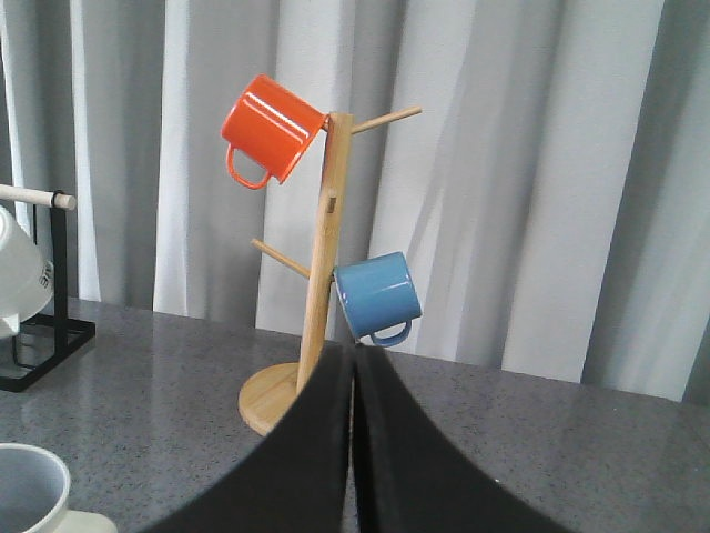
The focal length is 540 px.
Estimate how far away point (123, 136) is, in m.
0.67
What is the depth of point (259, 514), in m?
0.06
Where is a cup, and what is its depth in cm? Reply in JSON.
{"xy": [375, 288], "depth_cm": 49.3}
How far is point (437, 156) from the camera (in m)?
0.61
